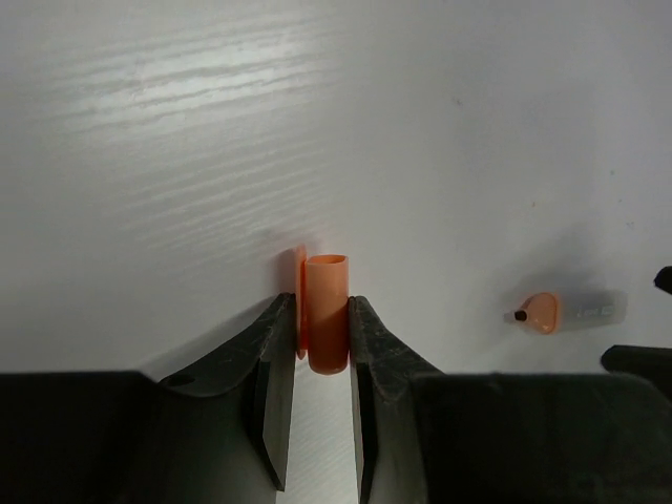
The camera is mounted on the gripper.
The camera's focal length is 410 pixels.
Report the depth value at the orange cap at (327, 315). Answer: Around 13.9 centimetres.
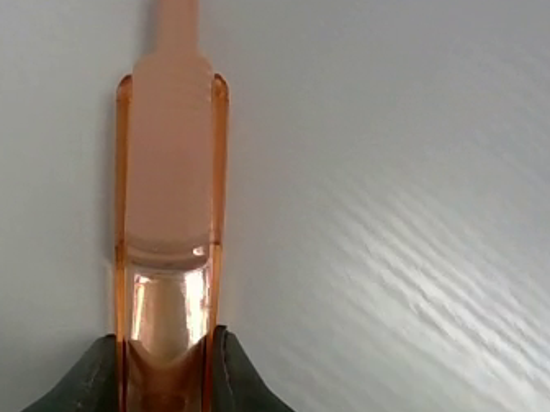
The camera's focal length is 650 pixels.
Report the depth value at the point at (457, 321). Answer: Around 15.7 centimetres.
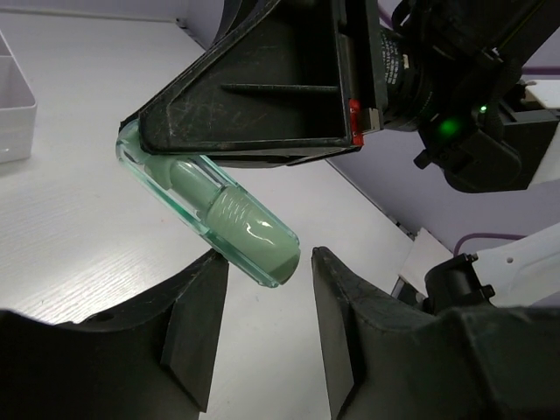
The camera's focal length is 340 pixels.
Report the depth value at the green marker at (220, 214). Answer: Around 12.0 centimetres.
